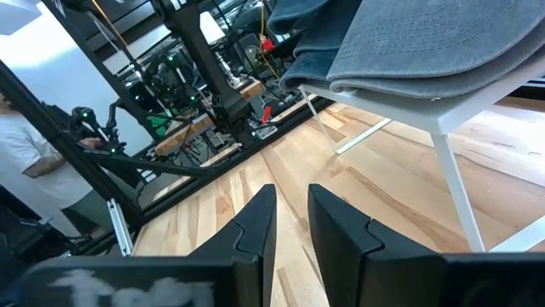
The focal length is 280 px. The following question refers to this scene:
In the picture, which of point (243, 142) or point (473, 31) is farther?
point (243, 142)

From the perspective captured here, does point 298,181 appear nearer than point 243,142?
Yes

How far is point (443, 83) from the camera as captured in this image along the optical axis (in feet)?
0.509

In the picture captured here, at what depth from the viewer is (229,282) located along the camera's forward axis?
3.3cm

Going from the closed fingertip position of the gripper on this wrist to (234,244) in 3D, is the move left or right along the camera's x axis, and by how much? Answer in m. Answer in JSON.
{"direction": "left", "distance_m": 0.019}

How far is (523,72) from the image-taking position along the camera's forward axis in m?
0.166

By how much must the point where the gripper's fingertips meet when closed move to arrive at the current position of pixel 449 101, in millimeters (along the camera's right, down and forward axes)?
(103, -50, 65)

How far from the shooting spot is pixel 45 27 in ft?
7.062

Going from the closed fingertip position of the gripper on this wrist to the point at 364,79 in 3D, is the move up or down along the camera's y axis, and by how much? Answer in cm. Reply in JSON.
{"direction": "up", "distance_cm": 6.6}

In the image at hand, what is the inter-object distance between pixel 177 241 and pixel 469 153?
0.532 m

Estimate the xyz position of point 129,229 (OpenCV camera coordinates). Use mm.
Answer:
(-374, 206, 728)

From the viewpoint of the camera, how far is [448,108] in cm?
17.0

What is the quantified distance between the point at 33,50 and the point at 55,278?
2972 mm

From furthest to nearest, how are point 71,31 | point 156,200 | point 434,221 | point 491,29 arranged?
point 71,31 > point 156,200 > point 434,221 > point 491,29

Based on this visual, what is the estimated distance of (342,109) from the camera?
68.8 centimetres

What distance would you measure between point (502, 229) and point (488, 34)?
200 mm

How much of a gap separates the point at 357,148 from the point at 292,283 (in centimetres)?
27.2

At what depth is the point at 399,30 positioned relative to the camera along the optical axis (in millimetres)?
171

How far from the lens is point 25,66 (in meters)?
2.207

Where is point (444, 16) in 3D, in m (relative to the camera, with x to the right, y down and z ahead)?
(0.098, -0.076, 0.154)

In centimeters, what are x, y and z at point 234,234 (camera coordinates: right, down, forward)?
(-0.9, 2.0, 6.6)

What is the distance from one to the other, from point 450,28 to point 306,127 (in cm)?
56.6

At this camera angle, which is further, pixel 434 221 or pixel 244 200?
pixel 244 200

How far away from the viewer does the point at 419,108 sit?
0.188m

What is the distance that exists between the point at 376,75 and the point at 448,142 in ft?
0.221

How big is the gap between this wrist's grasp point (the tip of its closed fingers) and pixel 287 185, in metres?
0.419

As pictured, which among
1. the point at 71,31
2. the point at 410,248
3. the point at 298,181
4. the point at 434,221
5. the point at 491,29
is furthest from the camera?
the point at 71,31
